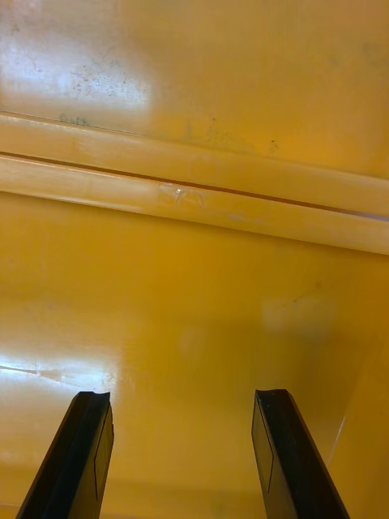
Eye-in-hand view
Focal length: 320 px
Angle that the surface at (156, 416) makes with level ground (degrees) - 0 degrees
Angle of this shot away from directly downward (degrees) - 17 degrees
